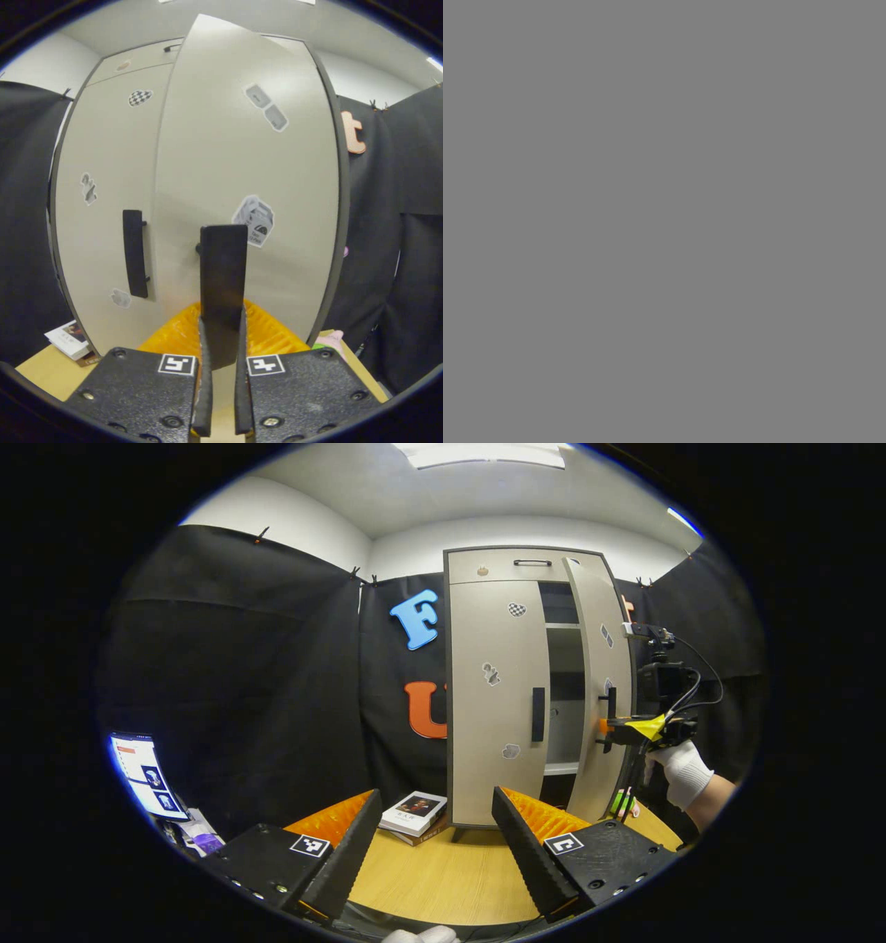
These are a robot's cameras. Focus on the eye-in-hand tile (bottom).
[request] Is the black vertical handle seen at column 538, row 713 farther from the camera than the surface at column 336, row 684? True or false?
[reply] false
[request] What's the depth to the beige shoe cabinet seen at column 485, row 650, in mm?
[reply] 527
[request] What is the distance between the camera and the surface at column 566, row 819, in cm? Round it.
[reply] 9
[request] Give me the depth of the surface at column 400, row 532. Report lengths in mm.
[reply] 1377
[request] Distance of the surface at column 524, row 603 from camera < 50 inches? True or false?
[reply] true
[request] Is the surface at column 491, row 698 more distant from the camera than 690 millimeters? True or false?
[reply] false
